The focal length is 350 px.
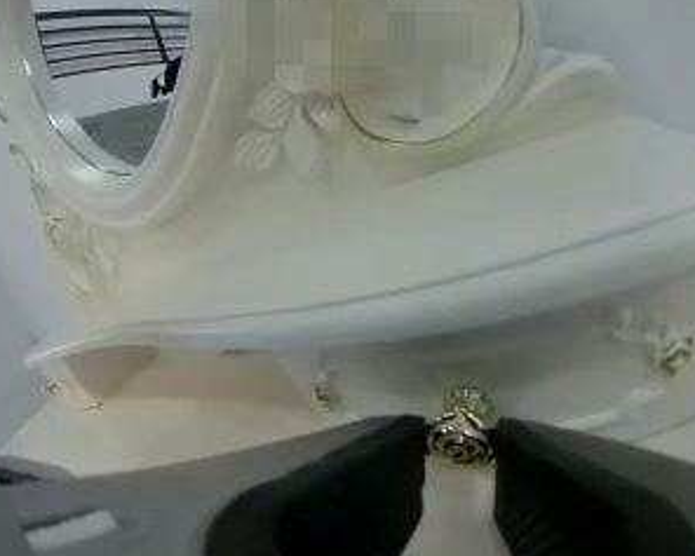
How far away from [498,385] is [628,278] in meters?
0.060

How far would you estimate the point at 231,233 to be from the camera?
303 mm

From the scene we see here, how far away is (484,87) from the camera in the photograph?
15.4 centimetres

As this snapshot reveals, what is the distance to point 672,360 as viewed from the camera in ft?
0.242

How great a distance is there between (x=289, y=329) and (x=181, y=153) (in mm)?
222

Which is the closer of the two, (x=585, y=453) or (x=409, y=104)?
(x=585, y=453)

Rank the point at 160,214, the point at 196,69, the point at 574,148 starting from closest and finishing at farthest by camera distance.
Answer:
the point at 574,148 → the point at 196,69 → the point at 160,214

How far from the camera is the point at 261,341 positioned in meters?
0.115

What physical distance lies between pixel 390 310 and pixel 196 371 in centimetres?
33.4

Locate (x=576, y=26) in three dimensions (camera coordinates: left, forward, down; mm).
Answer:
(-110, 130, -133)

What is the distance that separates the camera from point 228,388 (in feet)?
0.981

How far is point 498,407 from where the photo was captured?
106mm

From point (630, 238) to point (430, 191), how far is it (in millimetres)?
132

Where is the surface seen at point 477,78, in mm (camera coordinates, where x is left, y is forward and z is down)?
(-61, 155, -103)

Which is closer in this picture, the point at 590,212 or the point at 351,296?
the point at 590,212

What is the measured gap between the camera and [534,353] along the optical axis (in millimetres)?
94

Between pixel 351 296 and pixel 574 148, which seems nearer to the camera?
pixel 351 296

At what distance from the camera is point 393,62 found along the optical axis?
165 mm

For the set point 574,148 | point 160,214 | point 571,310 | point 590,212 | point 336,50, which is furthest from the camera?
point 160,214

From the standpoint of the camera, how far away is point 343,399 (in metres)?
0.139

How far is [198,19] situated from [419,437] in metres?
0.262

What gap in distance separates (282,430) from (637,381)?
19.5 cm

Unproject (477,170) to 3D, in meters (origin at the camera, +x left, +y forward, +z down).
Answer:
(-0.066, 0.169, -0.056)
